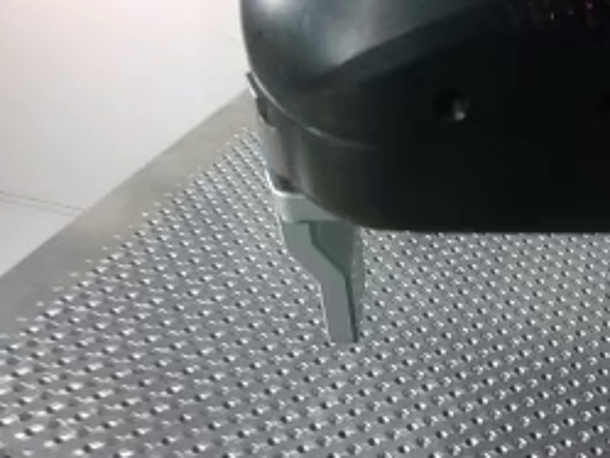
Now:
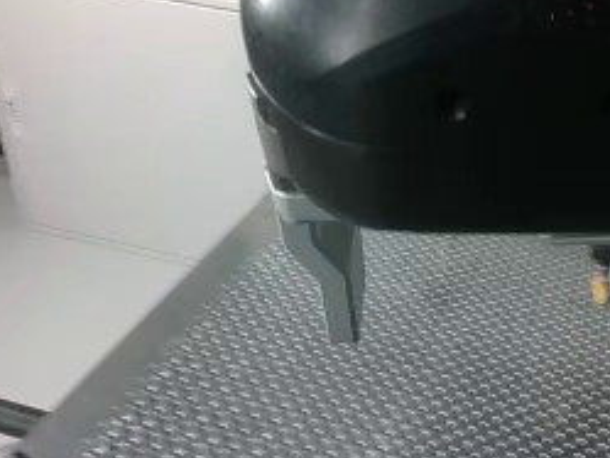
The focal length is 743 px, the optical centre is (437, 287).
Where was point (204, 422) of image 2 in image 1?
[95, 372]
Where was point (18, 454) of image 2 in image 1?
out of view
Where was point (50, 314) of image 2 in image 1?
hidden
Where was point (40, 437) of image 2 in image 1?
out of view
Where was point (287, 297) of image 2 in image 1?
[226, 228]
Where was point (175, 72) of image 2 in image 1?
[138, 16]
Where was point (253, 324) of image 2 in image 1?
[178, 257]
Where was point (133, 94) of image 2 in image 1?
[94, 43]
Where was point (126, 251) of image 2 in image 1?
hidden
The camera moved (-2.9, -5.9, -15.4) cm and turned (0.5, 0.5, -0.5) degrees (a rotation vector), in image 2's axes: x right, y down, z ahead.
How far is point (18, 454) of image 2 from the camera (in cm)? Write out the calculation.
Same point in image 1: out of view, so can't triangulate
Estimated depth ≈ 60.3 cm
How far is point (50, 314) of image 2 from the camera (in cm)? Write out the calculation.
Same point in image 1: hidden, so can't triangulate
Estimated depth ≈ 180.4 cm
